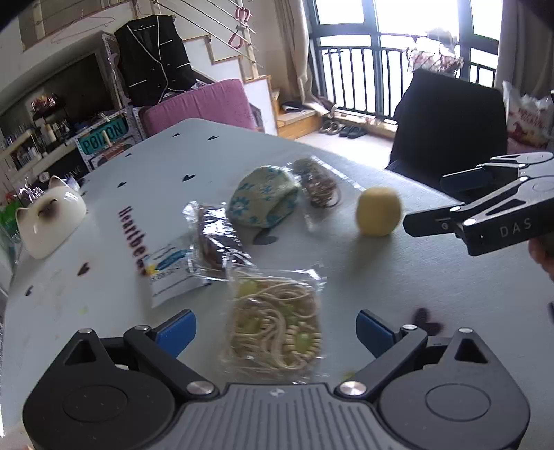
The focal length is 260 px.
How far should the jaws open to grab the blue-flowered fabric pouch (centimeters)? 9.8
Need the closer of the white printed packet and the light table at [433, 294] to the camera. light table
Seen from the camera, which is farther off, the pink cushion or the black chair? pink cushion
